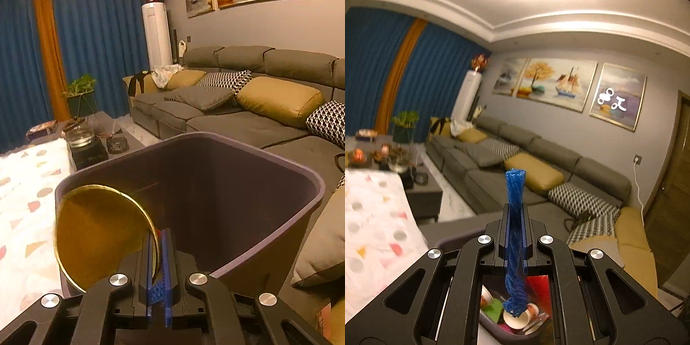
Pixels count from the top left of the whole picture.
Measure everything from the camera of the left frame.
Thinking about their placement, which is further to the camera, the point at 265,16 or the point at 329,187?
the point at 265,16

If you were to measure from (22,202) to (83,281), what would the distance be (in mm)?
290

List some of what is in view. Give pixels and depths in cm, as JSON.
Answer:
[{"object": "long grey sofa", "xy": [248, 120], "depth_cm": 143.4}, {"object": "dark low table", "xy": [92, 149], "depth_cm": 98.1}, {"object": "grey-purple trash bin", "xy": [230, 149], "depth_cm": 28.8}]

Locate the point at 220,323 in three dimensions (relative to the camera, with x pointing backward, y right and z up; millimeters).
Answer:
(-56, 15, -46)

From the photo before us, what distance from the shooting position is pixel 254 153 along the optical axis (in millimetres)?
253

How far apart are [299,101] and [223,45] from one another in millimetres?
1493

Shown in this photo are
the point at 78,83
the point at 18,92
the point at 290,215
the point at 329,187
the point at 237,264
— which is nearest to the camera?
the point at 237,264

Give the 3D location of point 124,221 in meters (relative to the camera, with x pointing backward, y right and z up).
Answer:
(-0.145, -0.032, -0.033)

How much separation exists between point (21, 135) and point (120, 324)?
3.450 meters

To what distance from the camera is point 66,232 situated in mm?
128

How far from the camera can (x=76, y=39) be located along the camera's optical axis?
2.579m

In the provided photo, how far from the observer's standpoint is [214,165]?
329 millimetres

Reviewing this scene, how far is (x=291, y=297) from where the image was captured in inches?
13.82

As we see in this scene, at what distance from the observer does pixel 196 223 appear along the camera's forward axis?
0.382m

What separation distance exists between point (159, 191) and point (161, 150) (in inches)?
2.51

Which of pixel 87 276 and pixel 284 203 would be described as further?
pixel 284 203

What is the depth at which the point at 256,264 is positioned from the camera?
0.135m

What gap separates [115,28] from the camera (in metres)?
2.763
